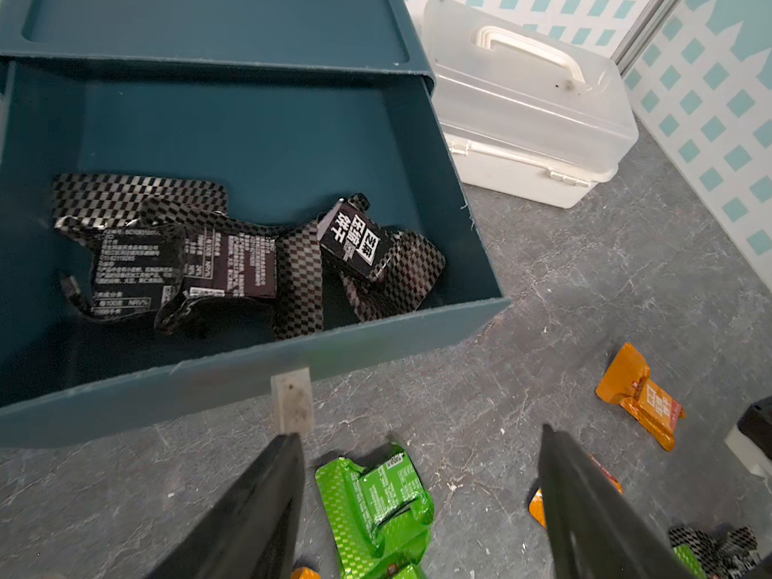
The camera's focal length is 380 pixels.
<question>How far is the pale loop handle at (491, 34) displaced sideways from the gripper fingers, in centimetres?</question>
<answer>Right 8.5 centimetres.</answer>
<question>Along the line the hand is pointing, how far ahead of the fingertips does the pale loop handle lie, in centimetres?</question>
<answer>41.2 centimetres.</answer>
<question>Along the approach vector, what's the offset from the TCP to the green packet at (378, 503), in centimetres?</question>
<answer>10.7 centimetres.</answer>
<question>How far should you strafe to line up with the green packet at (378, 503), in centimetres?</question>
<answer>Left 2.8 centimetres.</answer>
